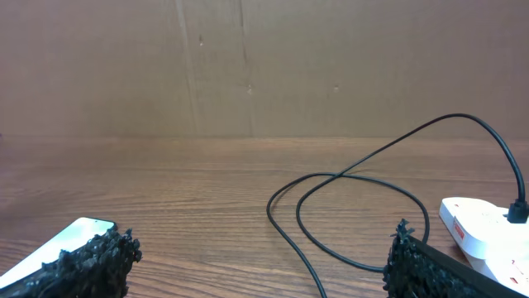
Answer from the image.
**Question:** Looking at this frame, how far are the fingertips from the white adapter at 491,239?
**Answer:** 0.280 m

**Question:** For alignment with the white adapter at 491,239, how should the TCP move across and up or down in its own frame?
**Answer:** 0.221 m to the right, 0.117 m down

